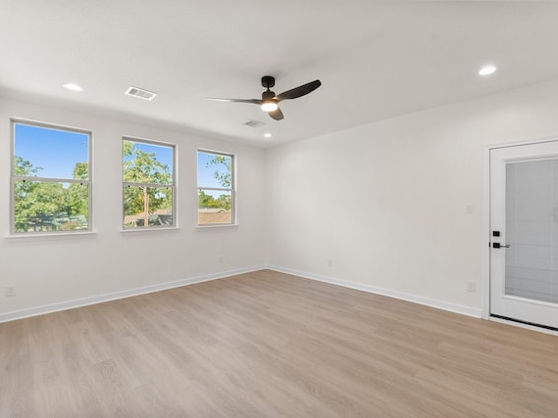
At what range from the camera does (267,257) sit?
653 centimetres

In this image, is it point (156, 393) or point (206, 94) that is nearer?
point (156, 393)

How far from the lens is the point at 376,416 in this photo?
186 cm

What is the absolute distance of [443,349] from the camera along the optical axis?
2.71m

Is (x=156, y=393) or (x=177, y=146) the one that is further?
(x=177, y=146)

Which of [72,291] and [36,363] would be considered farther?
[72,291]

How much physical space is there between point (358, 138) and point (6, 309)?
5.45 metres

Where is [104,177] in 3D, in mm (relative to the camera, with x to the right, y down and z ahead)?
(-2624, -474, 4301)

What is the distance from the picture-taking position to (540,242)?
3154 millimetres

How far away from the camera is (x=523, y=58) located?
8.51 ft

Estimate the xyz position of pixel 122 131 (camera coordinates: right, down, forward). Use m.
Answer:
(-2.45, -1.21, 4.46)

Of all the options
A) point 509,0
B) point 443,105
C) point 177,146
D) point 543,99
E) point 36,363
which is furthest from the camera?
point 177,146

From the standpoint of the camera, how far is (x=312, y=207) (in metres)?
5.57

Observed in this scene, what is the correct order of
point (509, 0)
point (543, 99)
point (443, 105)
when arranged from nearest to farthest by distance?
point (509, 0) → point (543, 99) → point (443, 105)

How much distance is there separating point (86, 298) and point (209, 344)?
2370 millimetres

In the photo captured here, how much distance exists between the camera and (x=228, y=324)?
11.1 ft

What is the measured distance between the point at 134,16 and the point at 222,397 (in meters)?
2.86

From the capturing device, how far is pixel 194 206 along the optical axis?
17.5ft

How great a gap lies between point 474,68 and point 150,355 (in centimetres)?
420

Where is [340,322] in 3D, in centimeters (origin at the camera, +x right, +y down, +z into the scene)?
(75, 138, 340)

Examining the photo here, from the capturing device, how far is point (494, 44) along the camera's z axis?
237 centimetres

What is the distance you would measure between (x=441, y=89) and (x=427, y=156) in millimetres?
989

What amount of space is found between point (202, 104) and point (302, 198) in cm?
275
